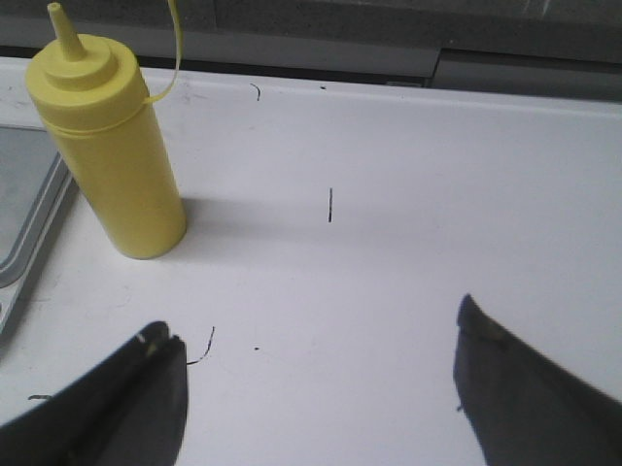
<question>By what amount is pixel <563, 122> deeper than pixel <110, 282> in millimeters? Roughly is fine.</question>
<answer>127 mm</answer>
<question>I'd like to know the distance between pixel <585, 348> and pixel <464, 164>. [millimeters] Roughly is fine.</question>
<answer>190 mm</answer>
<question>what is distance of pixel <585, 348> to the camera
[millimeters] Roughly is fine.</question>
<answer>363 mm</answer>
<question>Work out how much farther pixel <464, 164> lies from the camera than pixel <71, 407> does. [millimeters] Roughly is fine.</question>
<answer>387 mm</answer>
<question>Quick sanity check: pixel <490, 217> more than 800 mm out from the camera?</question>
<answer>nope</answer>
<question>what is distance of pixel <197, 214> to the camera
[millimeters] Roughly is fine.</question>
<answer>415 mm</answer>
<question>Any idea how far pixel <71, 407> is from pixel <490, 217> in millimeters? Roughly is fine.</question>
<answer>406 mm</answer>
